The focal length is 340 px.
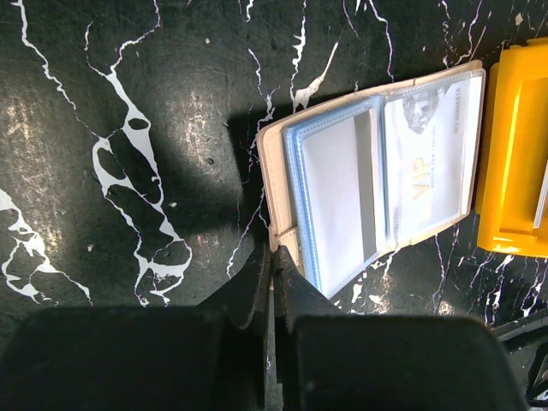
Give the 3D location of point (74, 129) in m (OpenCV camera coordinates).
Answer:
(-0.076, -0.030, 0.125)

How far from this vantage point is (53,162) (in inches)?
4.97

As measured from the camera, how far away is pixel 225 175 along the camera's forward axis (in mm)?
156

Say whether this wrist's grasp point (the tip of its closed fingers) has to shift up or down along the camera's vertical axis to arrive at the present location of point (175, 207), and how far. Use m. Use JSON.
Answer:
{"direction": "up", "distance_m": 0.020}

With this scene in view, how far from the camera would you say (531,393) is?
1.288ft

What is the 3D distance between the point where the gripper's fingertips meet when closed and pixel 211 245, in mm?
34

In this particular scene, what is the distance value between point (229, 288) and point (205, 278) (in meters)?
0.082

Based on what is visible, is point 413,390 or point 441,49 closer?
point 413,390

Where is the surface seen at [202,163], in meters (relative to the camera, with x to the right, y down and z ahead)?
(-0.033, -0.020, 0.150)

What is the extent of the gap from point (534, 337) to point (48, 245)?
18.02 inches

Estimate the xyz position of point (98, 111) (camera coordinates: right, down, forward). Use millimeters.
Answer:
(-68, -37, 127)

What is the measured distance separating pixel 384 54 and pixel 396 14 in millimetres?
19

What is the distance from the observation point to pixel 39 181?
126mm

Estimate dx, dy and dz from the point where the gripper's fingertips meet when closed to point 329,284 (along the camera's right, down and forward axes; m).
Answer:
(0.030, 0.020, 0.023)

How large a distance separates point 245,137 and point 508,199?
6.58 inches

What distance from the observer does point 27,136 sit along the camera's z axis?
12.0 cm

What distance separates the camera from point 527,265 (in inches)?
12.00

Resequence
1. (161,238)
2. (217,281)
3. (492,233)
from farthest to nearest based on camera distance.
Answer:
(492,233) > (217,281) > (161,238)

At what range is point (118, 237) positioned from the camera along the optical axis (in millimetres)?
146

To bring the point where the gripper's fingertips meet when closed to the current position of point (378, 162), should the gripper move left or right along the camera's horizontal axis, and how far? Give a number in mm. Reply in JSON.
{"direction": "right", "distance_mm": 57}

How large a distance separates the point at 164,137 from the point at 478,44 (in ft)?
0.607

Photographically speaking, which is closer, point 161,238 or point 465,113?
point 161,238

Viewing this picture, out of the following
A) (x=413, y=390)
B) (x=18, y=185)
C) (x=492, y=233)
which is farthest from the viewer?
(x=492, y=233)

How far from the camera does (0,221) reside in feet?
0.412

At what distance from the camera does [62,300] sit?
0.475ft
